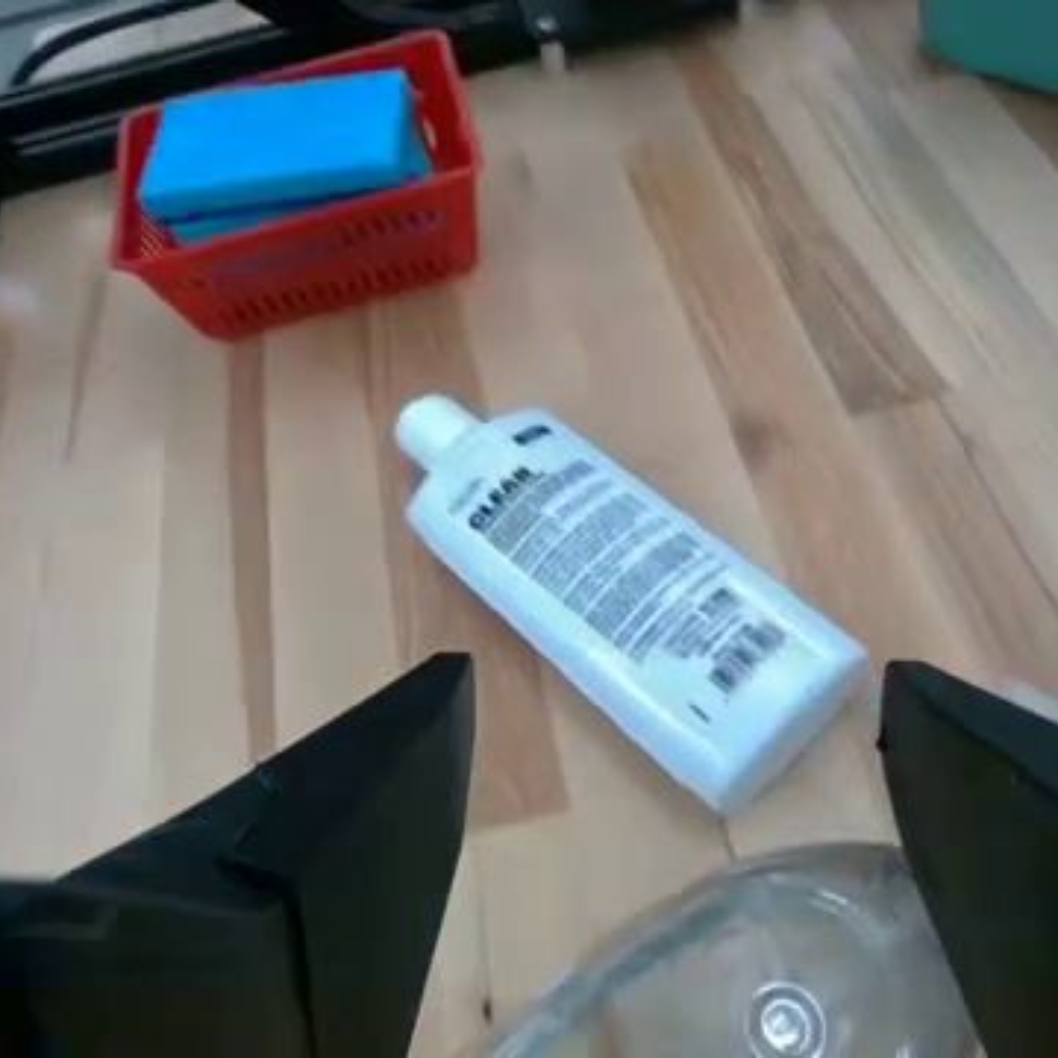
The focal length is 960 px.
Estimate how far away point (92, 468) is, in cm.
39.4
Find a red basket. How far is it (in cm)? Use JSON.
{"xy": [389, 239], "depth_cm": 39.7}
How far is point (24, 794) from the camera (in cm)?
31.6
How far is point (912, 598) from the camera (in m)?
0.311
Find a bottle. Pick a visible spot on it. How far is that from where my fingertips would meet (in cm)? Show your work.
Where the fingertips would meet: at (680, 697), depth: about 10.9 cm
Bottle: at (715, 665), depth: about 26.8 cm
Ahead = object depth - fingertip depth = 26.8 - 10.9 = 15.9 cm
Right of the fingertips: about 2.5 cm
Down from the fingertips: about 1.8 cm
Straight-line distance = sqrt(ahead^2 + right^2 + down^2) = sqrt(15.9^2 + 2.5^2 + 1.8^2) = 16.2 cm
